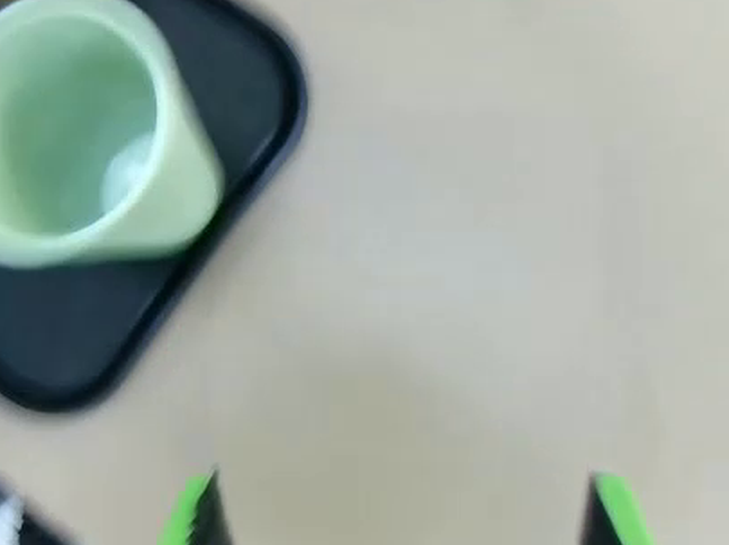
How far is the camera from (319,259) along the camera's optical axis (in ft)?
1.152

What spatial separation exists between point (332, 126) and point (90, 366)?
188mm

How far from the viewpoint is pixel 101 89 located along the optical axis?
26.5cm

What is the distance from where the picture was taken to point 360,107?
0.353 meters

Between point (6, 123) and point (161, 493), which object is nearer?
point (6, 123)

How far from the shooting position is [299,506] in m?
0.350

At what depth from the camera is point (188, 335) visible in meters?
0.346

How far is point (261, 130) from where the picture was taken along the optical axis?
0.345 metres

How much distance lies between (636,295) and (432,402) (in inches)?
5.35

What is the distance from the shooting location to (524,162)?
1.176ft

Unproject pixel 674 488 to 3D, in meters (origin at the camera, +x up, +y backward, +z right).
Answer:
(-0.135, -0.364, 0.195)

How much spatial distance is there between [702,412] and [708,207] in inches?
5.08

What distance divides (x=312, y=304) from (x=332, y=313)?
0.46 inches

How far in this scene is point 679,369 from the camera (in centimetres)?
36.4

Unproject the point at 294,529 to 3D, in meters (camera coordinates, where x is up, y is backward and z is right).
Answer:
(-0.146, -0.350, -0.041)

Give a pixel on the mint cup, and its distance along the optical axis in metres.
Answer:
[65,128], 0.275 metres
